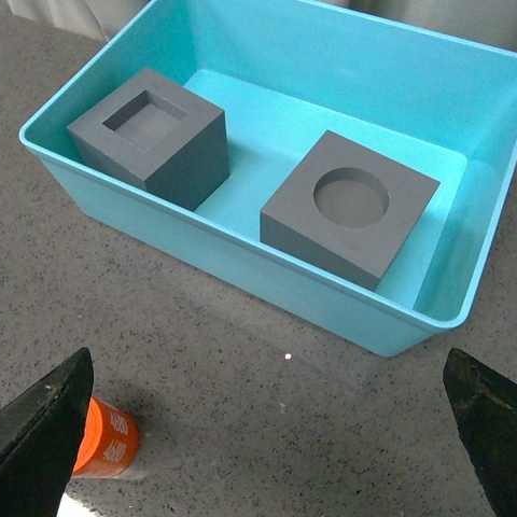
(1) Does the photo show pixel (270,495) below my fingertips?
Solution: Yep.
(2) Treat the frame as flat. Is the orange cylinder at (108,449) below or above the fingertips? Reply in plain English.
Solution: In the frame, the orange cylinder at (108,449) is below the fingertips.
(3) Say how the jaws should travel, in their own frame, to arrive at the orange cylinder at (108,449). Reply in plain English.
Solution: Roughly 7.4 centimetres to the left, 14.3 centimetres down and 8.1 centimetres forward.
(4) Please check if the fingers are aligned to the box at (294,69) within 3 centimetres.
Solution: Nope.
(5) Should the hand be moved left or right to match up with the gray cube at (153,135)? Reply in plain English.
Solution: Left, no doubt.
